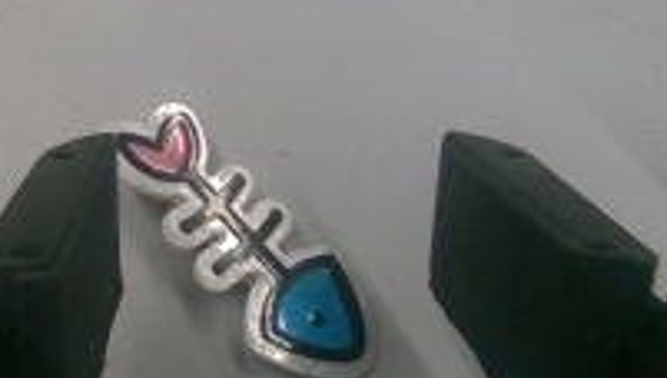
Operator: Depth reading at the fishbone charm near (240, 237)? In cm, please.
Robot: 12.5 cm
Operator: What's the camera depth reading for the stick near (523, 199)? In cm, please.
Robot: No stick in view, so I can't say.
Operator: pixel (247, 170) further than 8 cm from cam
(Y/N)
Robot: Y
